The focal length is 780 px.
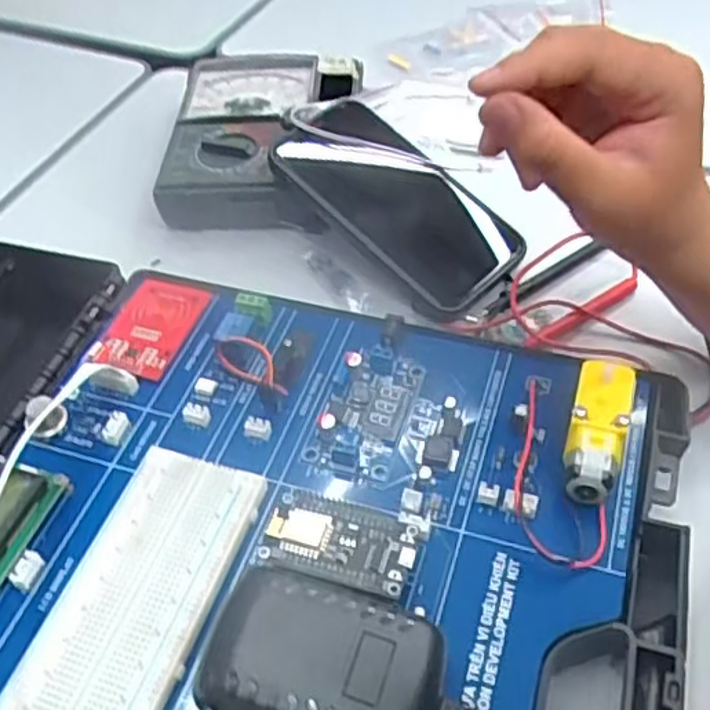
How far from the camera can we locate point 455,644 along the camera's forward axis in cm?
28.5

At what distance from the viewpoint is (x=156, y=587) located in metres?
0.295

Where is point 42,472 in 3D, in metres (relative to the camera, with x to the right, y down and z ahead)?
(-0.133, 0.050, 0.331)

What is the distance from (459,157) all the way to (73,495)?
34.4cm

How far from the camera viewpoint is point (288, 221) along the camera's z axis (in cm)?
48.0

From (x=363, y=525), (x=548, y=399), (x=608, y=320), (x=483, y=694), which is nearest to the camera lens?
(x=483, y=694)

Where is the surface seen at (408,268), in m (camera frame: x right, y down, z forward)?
(0.030, -0.048, 0.439)

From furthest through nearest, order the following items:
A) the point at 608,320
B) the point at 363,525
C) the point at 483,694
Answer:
the point at 608,320
the point at 363,525
the point at 483,694

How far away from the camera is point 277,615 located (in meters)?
0.257

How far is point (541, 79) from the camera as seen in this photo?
11.10 inches

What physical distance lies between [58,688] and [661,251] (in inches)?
11.29

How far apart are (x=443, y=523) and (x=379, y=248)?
0.181 meters

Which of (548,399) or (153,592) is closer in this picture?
(153,592)

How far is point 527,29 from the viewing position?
598 mm

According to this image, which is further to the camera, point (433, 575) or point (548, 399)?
point (548, 399)

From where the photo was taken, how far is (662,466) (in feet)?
1.079

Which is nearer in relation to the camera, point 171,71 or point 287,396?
point 287,396

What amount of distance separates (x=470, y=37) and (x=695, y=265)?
0.348m

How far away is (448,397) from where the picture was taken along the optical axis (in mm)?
352

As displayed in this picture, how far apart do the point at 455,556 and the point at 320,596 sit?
2.69 inches

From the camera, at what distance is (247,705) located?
24.3 centimetres

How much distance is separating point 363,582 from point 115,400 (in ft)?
0.504

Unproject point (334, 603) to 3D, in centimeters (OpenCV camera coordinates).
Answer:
(-0.7, 8.4, 26.3)
